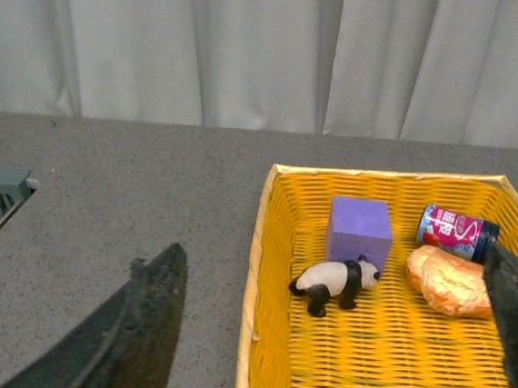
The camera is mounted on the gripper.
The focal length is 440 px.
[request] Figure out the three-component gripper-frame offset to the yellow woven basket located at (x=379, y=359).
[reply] right: 6.9 centimetres, down: 26.6 centimetres and forward: 17.6 centimetres
